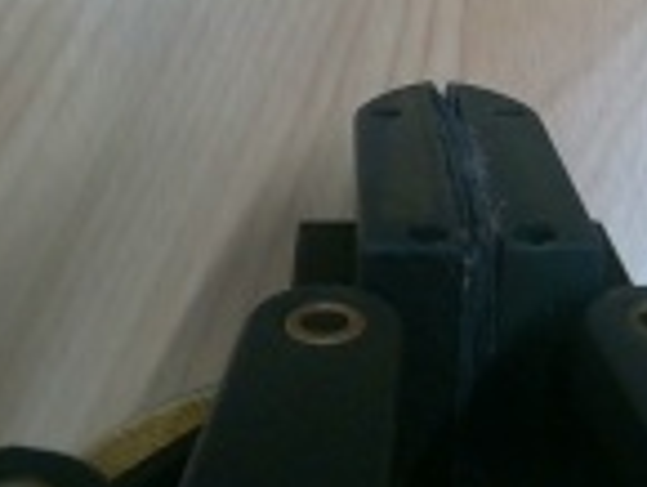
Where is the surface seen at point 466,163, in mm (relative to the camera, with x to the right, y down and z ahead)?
(14, -8, 92)

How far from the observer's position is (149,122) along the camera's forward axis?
0.124 meters

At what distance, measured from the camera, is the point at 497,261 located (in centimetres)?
8.1

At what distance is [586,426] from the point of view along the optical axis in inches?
2.94

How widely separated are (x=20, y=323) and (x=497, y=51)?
0.069 meters

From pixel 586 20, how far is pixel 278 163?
0.046m

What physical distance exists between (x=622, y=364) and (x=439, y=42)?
66mm

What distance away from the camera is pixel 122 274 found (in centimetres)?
12.0

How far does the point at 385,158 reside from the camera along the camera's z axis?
9.2 cm

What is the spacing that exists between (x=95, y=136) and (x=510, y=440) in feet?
0.218

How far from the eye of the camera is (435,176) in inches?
3.50

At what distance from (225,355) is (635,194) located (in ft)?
0.181

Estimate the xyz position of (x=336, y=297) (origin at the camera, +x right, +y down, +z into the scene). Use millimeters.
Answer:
(1, 4, 79)

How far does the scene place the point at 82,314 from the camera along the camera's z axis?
119 mm

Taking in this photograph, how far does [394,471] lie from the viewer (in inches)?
2.46

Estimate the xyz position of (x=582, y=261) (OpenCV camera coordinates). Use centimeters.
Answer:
(2.1, 0.1, 8.0)

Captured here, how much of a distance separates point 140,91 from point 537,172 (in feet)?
0.188

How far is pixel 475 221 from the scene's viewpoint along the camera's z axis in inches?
3.34
